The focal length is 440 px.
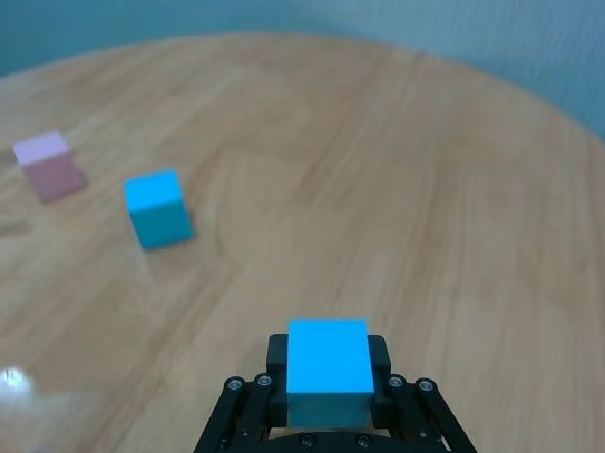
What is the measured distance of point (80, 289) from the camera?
0.23 metres

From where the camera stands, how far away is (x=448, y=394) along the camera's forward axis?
186 mm

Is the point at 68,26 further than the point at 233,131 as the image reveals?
Yes

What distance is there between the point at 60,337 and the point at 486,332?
0.21 metres

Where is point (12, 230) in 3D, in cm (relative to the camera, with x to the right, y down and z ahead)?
(-18.1, 0.3, 27.0)

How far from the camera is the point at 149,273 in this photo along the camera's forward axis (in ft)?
0.79

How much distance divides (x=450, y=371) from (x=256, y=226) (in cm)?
13.5

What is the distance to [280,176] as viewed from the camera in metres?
0.30

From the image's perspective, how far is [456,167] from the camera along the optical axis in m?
0.31

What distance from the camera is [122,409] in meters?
0.18

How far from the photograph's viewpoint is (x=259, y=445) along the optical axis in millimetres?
110

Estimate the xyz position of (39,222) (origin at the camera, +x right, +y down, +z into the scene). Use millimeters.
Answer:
(-167, -3, 276)

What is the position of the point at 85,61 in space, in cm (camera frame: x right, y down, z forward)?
(-23.1, -17.6, 46.5)

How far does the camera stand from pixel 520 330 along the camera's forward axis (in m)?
0.21

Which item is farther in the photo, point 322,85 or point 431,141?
point 322,85

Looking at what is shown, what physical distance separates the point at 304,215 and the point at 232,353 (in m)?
0.10

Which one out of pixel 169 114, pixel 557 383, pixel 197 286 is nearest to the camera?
pixel 557 383

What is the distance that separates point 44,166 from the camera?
0.908ft

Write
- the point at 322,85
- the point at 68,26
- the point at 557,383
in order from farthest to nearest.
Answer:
the point at 68,26 → the point at 322,85 → the point at 557,383

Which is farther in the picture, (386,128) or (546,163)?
(386,128)

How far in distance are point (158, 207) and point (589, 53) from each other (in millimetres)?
373

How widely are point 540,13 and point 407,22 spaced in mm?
127

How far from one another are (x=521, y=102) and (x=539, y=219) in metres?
0.15
